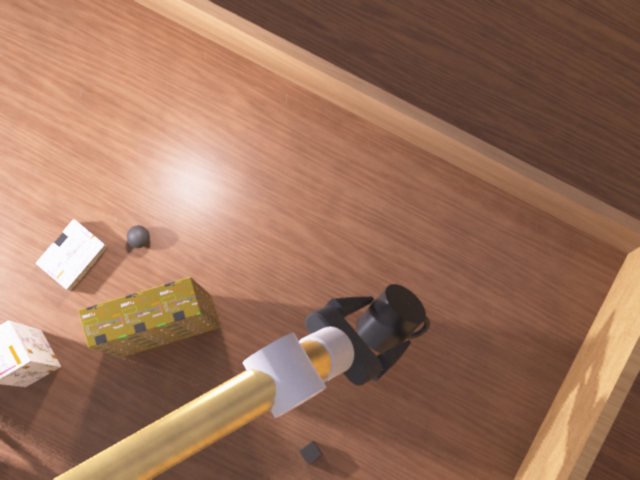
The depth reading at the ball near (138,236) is 222 cm.
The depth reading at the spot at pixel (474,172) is 224 cm.
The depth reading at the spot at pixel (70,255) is 222 cm.
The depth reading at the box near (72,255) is 222 cm.
